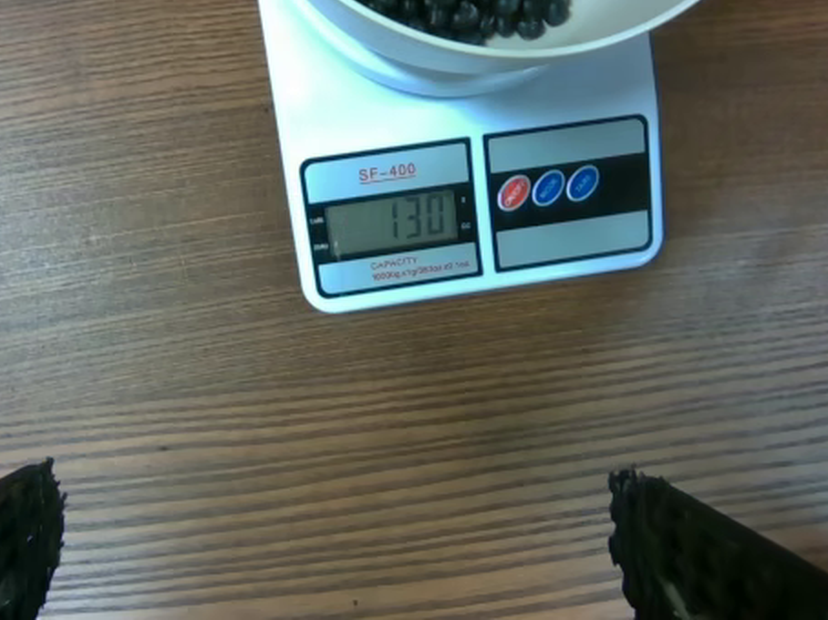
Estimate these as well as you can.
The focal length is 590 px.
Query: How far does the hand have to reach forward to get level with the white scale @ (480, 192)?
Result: 6.3 inches along the approach axis.
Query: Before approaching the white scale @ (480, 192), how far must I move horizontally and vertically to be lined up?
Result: Just 2.1 inches right and 0.2 inches up.
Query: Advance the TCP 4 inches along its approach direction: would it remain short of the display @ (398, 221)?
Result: yes
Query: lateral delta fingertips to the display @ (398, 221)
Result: Around 0.8 inches right.
